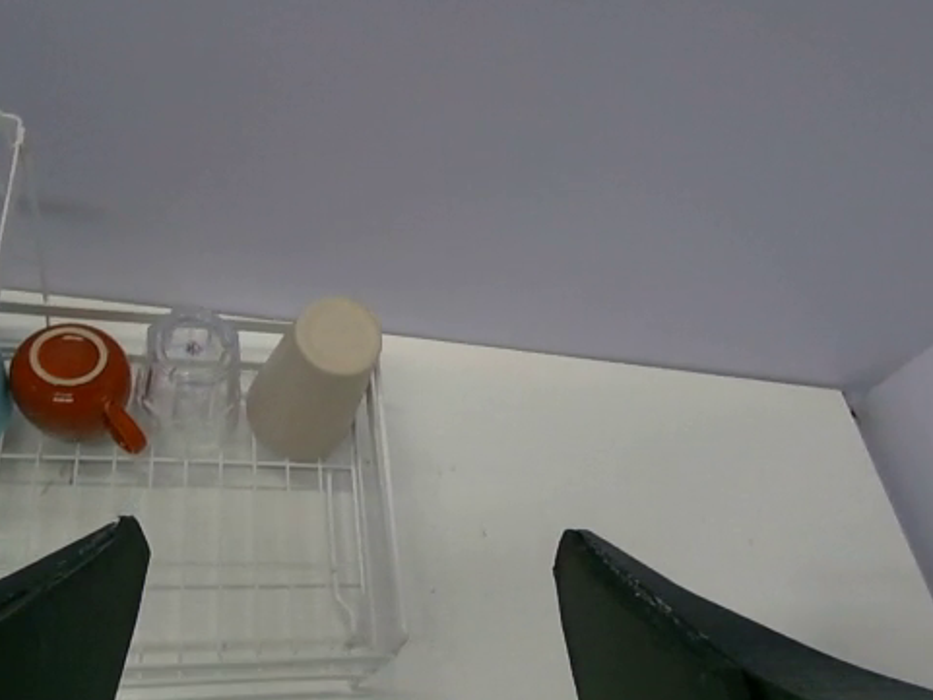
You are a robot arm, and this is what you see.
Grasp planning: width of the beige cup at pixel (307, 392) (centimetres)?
6.9
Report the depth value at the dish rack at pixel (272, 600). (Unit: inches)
23.4
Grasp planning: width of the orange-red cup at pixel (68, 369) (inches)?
3.2
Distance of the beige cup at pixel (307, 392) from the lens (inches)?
20.6
